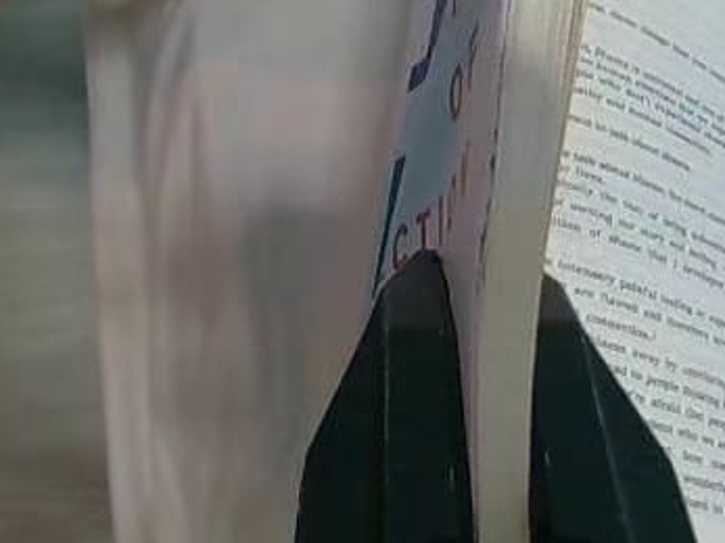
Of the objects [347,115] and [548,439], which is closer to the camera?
[548,439]

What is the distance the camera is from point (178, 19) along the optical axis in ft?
1.01

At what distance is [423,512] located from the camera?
0.07 meters

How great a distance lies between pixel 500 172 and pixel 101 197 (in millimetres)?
332

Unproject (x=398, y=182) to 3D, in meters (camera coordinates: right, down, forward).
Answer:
(0.005, -0.013, 0.126)

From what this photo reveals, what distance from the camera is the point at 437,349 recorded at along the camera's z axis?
0.261ft

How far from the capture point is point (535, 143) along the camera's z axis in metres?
0.08

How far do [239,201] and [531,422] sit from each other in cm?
21.7

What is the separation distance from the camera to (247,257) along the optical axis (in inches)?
10.87

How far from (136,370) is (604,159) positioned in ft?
0.79

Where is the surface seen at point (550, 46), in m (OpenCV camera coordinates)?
(0.017, -0.021, 0.076)

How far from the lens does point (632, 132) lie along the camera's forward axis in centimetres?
16.9

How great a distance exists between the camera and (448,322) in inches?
3.26

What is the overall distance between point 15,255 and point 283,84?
2.109 ft

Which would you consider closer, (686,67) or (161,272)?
(686,67)

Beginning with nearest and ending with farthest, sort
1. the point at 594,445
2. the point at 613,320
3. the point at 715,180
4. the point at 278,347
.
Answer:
the point at 594,445 → the point at 613,320 → the point at 715,180 → the point at 278,347

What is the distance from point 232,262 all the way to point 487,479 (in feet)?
0.69

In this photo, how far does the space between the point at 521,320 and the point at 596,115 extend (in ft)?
0.33

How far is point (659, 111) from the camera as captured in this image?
0.18m

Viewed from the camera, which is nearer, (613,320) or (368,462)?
(368,462)

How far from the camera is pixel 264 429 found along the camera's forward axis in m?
0.26

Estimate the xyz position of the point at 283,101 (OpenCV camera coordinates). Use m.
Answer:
(-0.027, -0.059, 0.292)

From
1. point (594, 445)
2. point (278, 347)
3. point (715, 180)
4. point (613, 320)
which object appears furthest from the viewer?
point (278, 347)
